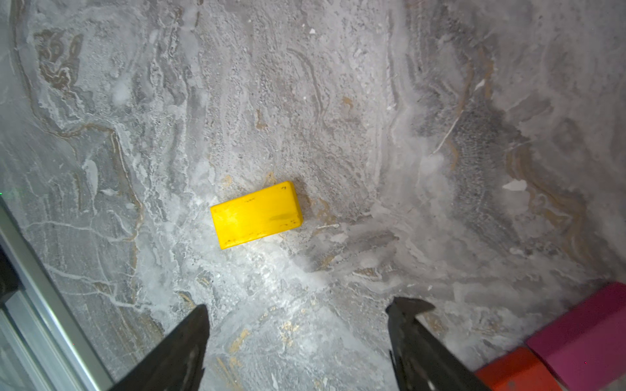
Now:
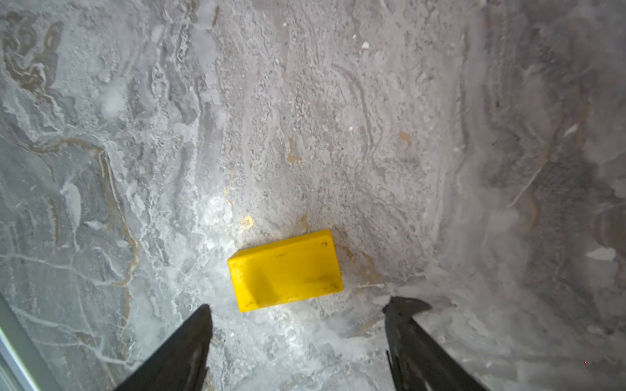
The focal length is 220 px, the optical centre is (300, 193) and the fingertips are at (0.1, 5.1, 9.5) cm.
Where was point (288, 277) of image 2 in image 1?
[256, 217]
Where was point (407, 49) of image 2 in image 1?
[345, 31]
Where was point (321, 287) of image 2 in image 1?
[283, 223]
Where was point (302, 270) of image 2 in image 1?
[267, 210]
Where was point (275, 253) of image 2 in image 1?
[247, 198]
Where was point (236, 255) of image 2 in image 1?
[218, 205]
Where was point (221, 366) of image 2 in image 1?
[210, 303]
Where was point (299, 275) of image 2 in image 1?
[265, 215]
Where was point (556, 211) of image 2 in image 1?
[473, 152]
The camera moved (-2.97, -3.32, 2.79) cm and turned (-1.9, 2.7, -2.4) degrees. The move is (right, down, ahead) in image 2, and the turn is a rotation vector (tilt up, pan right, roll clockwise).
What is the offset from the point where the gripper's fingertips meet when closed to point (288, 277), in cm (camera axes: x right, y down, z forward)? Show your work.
Same point in image 1: (256, 217)
Lens distortion: small
With the camera's turn undone = (256, 217) rotated by (1.9, -2.7, 2.4) degrees = (244, 208)
Shift in y = 208 - 277 = -69 px
Pixels from centre = 208 - 193 = 15 px
Depth = (focal length * move down - pixels from centre * move ahead) / shift = (220 * (-3.32) - 15 * 2.79) / (-69) = (-730.4 - 41.85) / (-69) = -772.25 / (-69) = 11.2 cm
Right of the camera: about -0.6 cm
Down from the camera: about 4.0 cm
Offset = (right, down, depth) - fingertips = (-0.6, 4.0, 11.2) - (0.1, 5.1, 9.5) = (-0.7, -1.1, 1.7) cm
Would the fingertips close on that exact spot? no
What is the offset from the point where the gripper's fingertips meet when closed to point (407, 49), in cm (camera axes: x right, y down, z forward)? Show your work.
Same point in image 1: (345, 31)
Lens distortion: small
With the camera's turn undone = (345, 31) rotated by (1.9, -2.7, 2.4) degrees = (342, 23)
Shift in x = 342 - 407 = -65 px
Pixels from centre = 342 - 300 = 42 px
Depth = (focal length * move right - pixels from centre * move ahead) / shift = (220 * (-2.97) - 42 * 2.79) / (-65) = (-653.4 - 117.18) / (-65) = -770.58 / (-65) = 11.9 cm
Right of the camera: about 5.8 cm
Down from the camera: about -7.3 cm
Offset = (right, down, depth) - fingertips = (5.8, -7.3, 11.9) - (0.1, 5.1, 9.5) = (5.7, -12.4, 2.4) cm
Would the fingertips close on that exact spot? no
